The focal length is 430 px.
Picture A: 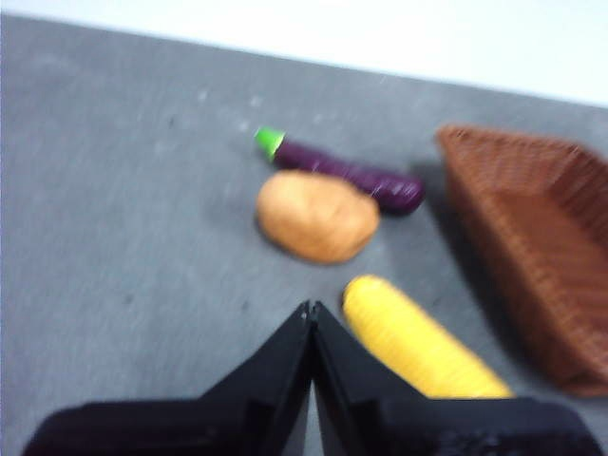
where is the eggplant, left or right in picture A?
Right
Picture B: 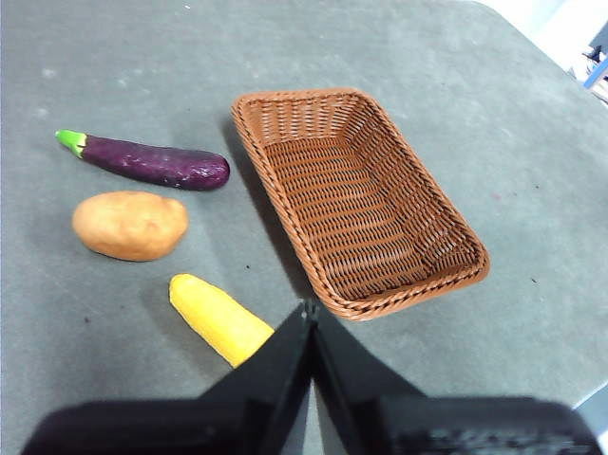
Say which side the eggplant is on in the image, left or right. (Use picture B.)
Left
